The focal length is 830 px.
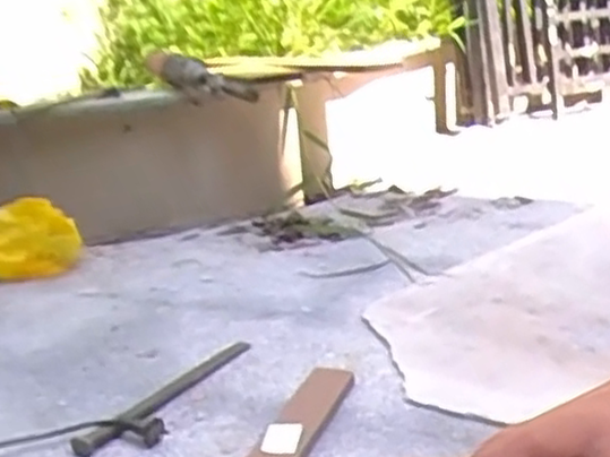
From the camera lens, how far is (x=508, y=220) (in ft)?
6.272

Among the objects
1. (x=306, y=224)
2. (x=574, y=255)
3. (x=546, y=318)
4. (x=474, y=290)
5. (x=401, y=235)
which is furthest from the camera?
(x=306, y=224)

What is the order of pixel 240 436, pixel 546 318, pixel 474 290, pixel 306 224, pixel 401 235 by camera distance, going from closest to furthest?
pixel 240 436 < pixel 546 318 < pixel 474 290 < pixel 401 235 < pixel 306 224

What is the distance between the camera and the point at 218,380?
121.3 cm

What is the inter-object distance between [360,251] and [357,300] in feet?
1.011

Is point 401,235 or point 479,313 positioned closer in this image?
point 479,313

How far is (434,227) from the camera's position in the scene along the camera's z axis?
183.8cm

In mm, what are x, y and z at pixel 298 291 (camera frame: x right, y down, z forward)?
(-13, 120, 1586)

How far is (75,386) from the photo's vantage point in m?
1.264

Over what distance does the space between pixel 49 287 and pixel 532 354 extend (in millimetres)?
1027

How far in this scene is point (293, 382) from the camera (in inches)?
47.45

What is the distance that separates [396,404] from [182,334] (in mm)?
468

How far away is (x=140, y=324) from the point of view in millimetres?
1472

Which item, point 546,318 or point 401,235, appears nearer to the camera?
point 546,318

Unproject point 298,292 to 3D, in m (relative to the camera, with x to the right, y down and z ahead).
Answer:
(-0.013, 0.121, 1.577)

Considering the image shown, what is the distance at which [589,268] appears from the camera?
1.530 meters

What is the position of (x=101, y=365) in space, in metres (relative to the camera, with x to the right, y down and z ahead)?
(-0.319, 0.216, 1.313)

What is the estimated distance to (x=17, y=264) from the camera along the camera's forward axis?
5.707 feet

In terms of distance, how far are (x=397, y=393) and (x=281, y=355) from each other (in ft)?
0.791

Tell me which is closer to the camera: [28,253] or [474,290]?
[474,290]

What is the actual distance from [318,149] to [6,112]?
86.5 centimetres

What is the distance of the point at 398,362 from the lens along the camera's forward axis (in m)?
1.210

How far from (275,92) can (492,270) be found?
3.275 ft
